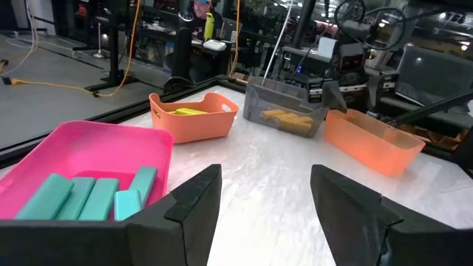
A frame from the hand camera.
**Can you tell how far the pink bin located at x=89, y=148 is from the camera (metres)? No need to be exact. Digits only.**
0.30

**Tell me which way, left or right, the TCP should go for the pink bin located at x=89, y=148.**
left

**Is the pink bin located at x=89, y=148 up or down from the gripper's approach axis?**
down

